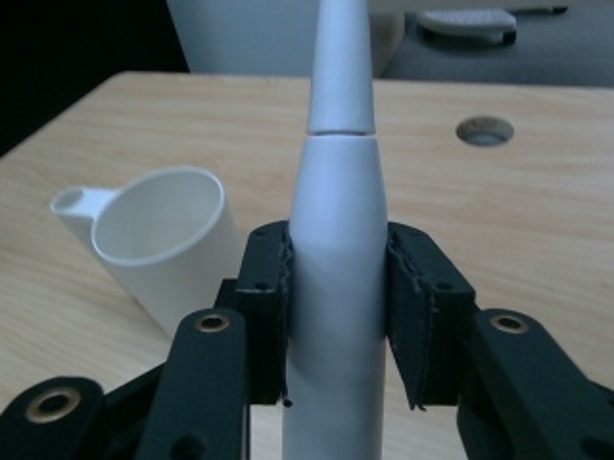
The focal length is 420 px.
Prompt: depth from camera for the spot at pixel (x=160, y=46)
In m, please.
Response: 1.49

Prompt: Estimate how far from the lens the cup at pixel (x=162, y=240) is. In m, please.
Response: 0.26

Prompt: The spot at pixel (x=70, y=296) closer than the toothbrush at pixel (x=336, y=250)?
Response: No

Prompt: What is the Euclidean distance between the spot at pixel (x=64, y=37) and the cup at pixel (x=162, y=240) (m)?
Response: 1.29

